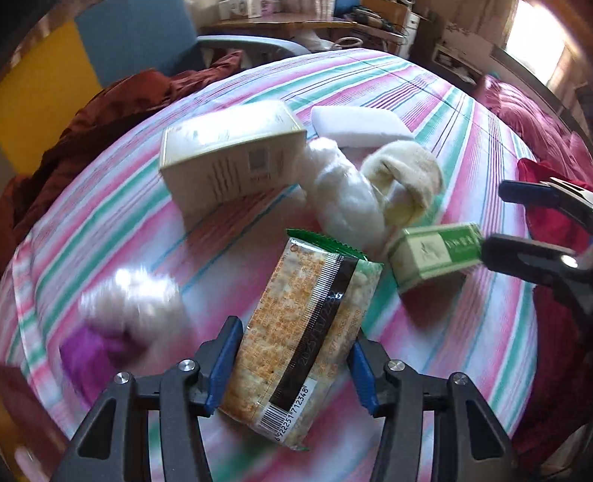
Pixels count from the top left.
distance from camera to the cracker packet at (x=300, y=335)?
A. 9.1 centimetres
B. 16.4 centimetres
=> A
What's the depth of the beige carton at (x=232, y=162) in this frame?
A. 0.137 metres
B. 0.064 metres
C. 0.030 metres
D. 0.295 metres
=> A
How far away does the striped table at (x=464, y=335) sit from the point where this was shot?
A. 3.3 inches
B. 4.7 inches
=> B
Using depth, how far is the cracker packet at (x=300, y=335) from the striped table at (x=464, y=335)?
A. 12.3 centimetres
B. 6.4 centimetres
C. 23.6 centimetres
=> A
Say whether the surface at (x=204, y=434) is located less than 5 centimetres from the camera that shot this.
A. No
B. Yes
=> A
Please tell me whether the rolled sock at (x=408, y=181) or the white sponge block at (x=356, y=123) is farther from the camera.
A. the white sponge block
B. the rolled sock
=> A
